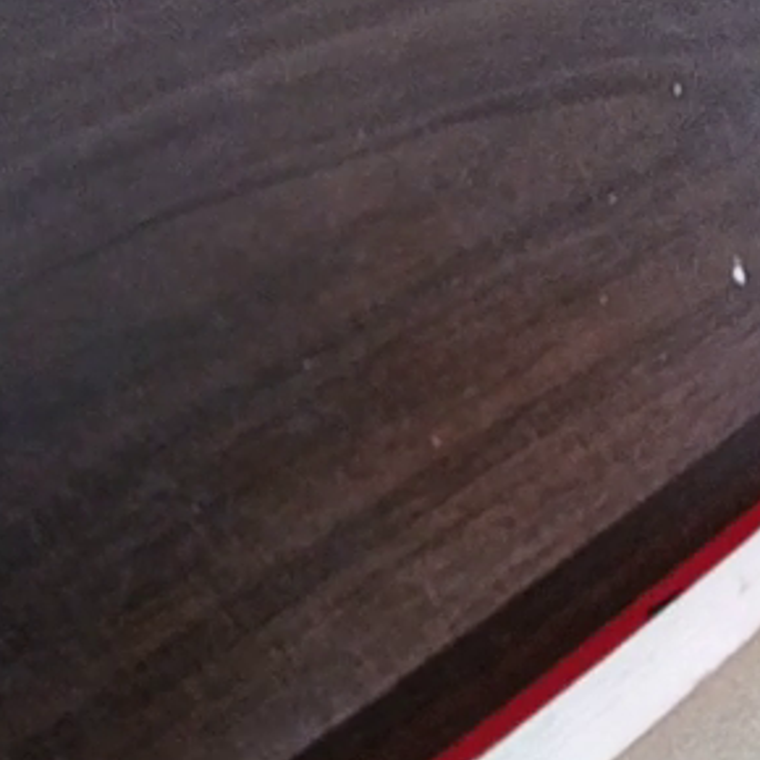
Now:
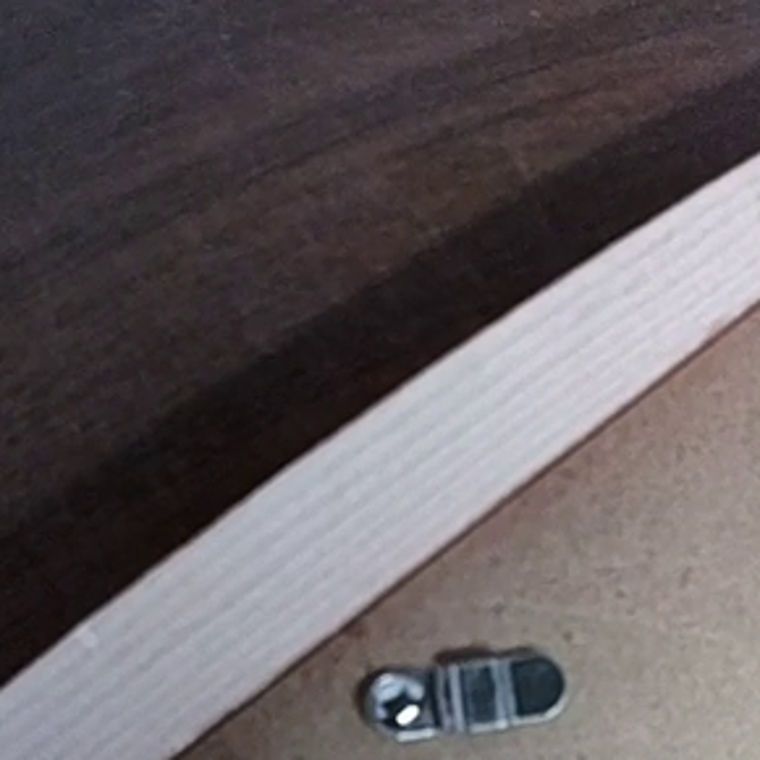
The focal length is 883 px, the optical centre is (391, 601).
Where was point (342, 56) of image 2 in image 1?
[288, 518]
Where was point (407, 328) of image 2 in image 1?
[353, 744]
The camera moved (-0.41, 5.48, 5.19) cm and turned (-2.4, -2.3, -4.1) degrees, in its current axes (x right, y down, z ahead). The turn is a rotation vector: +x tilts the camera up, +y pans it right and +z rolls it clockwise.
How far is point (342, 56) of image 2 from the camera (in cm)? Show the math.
Match in image 1: (288, 518)
Lens distortion: too large to triangulate
Estimated depth: about 11.0 cm
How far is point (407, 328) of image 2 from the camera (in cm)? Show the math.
Match in image 1: (353, 744)
Lens distortion: too large to triangulate
Estimated depth: about 11.1 cm
